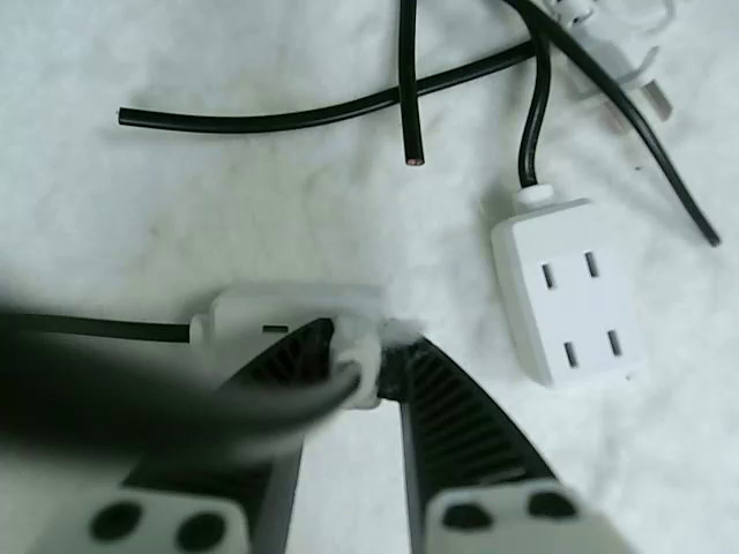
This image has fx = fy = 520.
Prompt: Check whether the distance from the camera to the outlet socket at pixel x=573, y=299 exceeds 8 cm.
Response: yes

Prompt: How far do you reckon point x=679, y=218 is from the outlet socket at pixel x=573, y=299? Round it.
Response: roughly 4 cm

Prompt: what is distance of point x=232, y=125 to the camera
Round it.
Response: roughly 13 cm

